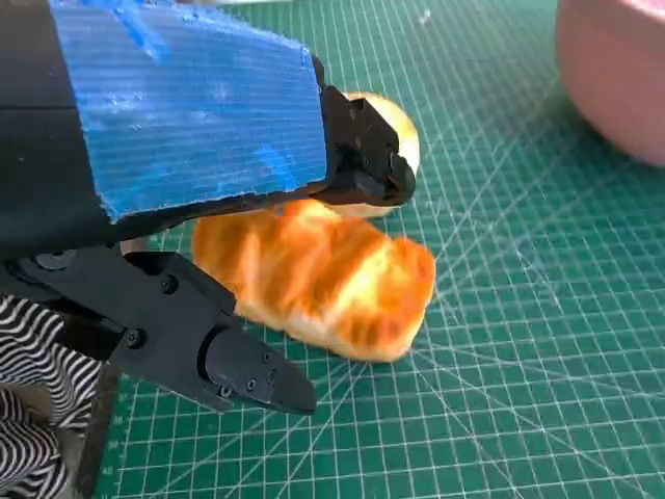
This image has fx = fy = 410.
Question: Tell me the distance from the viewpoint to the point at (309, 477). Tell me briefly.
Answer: The range from the camera to the point at (309, 477) is 160 mm.

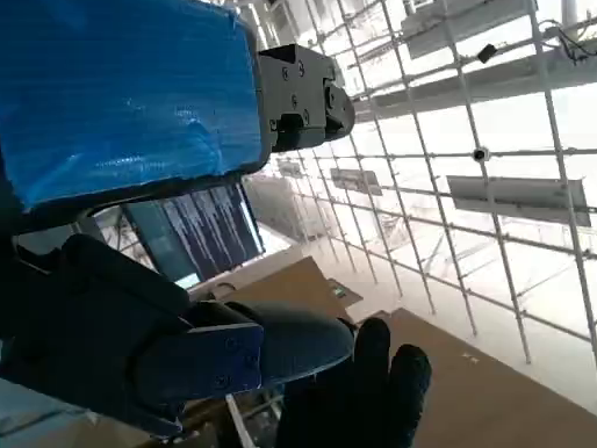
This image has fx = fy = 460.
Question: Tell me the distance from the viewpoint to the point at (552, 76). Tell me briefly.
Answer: The range from the camera to the point at (552, 76) is 2340 mm.

